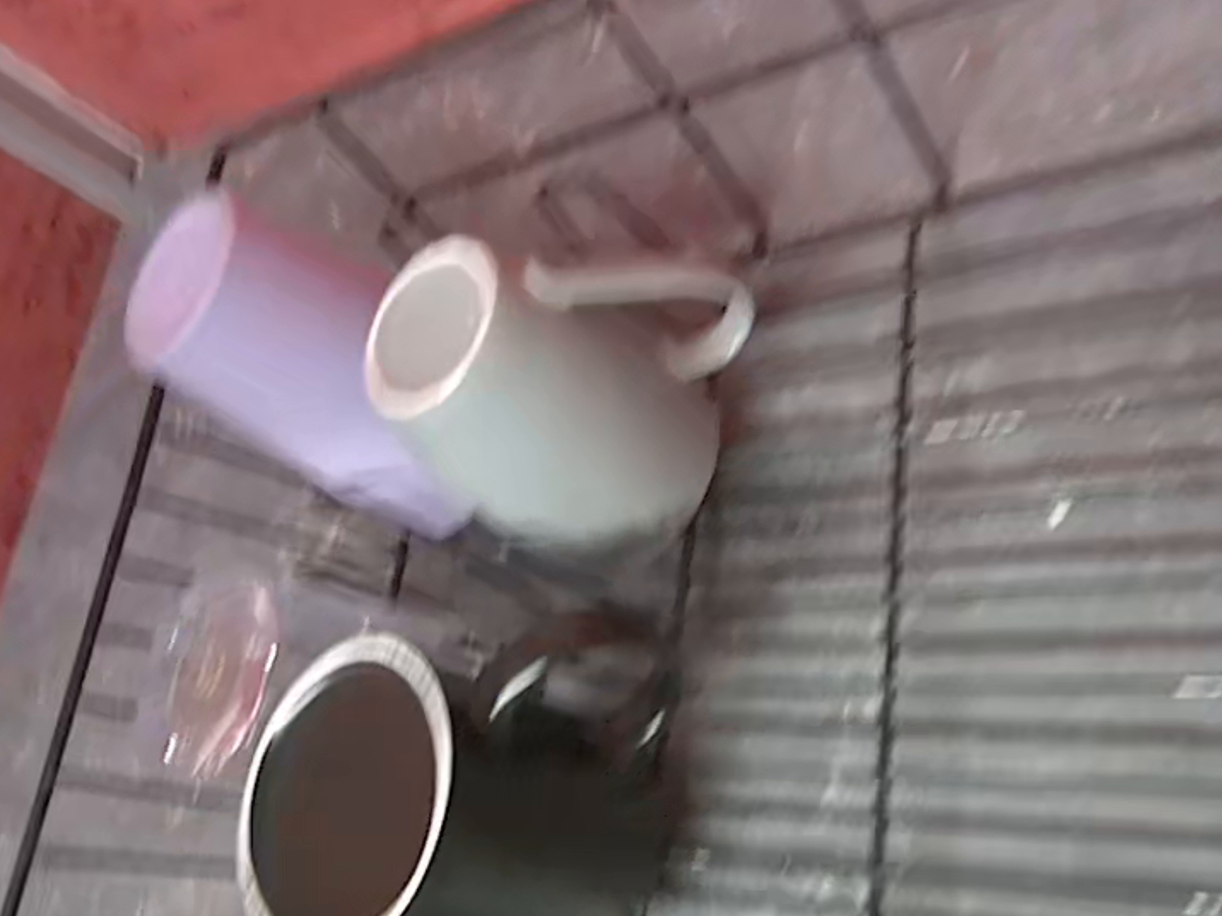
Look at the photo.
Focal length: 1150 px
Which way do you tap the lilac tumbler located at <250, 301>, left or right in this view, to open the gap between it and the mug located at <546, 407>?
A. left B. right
A
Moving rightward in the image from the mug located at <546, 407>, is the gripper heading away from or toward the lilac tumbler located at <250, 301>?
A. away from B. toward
A
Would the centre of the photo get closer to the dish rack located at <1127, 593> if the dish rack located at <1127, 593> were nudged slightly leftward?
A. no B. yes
B
